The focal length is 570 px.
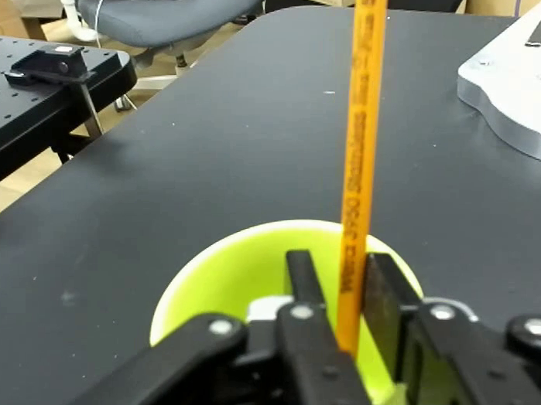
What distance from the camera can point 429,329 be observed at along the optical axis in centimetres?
12.3

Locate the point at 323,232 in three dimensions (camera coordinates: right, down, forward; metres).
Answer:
(0.018, 0.011, 0.201)

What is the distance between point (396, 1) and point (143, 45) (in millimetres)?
676

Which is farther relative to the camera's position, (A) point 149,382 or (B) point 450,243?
(B) point 450,243

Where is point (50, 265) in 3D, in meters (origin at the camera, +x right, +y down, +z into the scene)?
(-0.142, 0.041, 0.359)

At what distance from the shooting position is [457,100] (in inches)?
17.25

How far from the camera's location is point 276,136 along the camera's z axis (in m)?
0.439

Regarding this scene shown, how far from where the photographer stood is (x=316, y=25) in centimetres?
59.5

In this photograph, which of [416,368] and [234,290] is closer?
[416,368]

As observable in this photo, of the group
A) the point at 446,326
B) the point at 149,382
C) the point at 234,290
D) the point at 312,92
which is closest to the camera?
the point at 149,382

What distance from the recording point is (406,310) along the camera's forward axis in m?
0.135

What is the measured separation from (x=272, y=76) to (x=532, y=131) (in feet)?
0.771

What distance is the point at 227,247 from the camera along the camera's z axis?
202mm

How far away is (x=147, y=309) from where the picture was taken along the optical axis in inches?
12.48

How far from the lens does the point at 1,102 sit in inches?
19.58

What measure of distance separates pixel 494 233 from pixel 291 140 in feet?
0.544

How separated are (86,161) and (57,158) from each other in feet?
0.296

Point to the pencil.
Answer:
[364,112]
